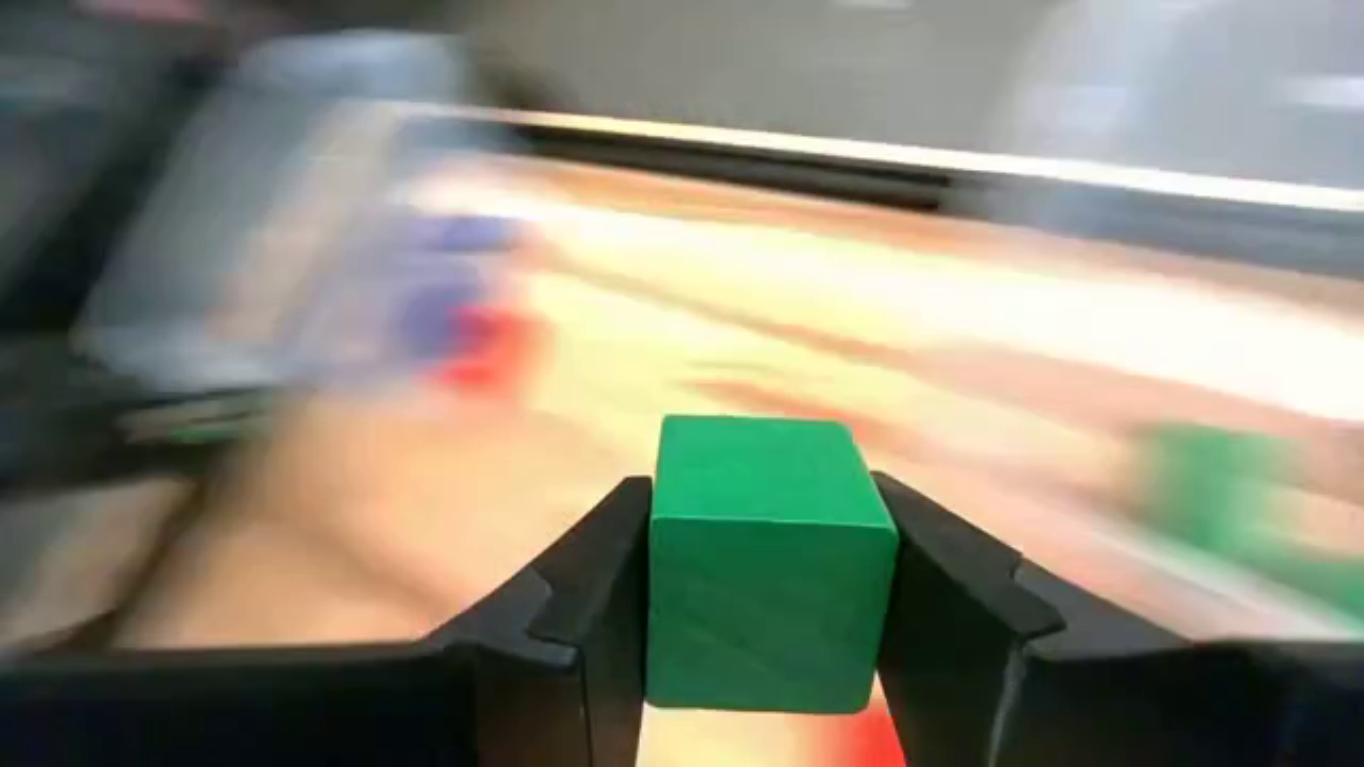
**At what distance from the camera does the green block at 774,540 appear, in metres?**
Somewhere near 0.080 m.

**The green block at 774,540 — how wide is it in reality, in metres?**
0.029 m or so.

